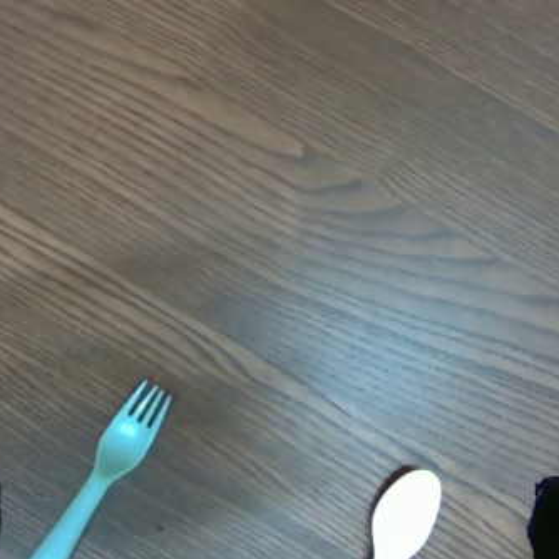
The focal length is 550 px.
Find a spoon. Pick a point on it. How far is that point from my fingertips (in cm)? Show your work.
Where the fingertips would meet: pixel (263, 495), depth ≈ 9.5 cm
Spoon: pixel (397, 523), depth ≈ 30.4 cm
Forward = object depth − fingertip depth = 30.4 − 9.5 = 20.9 cm
Right of the fingertips ≈ 7.3 cm
Down from the fingertips ≈ 9.0 cm
Total distance = √(forward² + right² + down²) = √(20.9² + 7.3² + 9.0²) = 23.9 cm
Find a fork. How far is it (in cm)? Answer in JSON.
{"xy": [109, 469], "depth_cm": 29.6}
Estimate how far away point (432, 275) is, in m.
0.323
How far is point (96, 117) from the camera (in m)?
0.321
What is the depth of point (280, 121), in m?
0.327
